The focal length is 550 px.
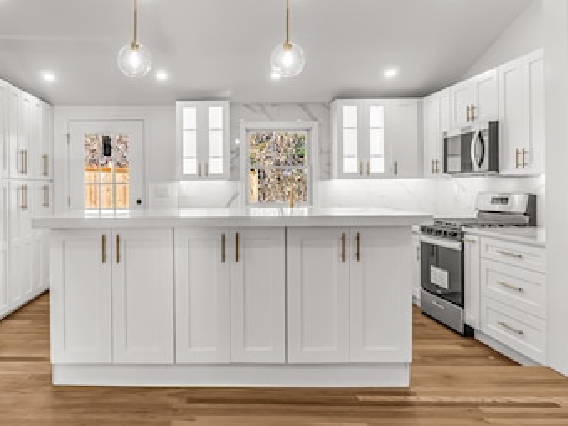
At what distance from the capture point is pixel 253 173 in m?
6.51

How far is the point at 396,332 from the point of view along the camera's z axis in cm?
328

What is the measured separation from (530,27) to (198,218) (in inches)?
141

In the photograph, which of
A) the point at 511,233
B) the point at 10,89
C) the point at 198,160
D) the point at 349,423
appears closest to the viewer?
the point at 349,423

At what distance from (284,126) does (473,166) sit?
87.0 inches

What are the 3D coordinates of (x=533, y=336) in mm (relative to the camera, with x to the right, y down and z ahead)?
(1618, 807, 3949)

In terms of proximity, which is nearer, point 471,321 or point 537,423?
point 537,423

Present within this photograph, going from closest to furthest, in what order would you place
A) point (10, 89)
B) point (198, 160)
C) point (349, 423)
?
point (349, 423) → point (10, 89) → point (198, 160)

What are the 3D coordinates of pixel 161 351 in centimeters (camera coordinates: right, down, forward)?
(-72, 80, 312)

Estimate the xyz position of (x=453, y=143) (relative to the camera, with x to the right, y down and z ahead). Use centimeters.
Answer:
(159, -68, 554)

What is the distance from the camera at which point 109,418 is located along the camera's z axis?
2672mm

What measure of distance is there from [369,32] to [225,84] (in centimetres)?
163

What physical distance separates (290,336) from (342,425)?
1.98ft

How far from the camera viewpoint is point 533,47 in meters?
4.92

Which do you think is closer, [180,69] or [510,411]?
[510,411]

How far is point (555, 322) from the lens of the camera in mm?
3736

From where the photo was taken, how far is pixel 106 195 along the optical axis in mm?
6447

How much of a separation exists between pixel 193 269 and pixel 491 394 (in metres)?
1.78

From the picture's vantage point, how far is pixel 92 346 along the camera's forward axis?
3.06 meters

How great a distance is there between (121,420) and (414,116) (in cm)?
471

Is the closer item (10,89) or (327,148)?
(10,89)

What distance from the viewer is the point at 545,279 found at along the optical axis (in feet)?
12.5

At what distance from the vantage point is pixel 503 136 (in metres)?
4.83
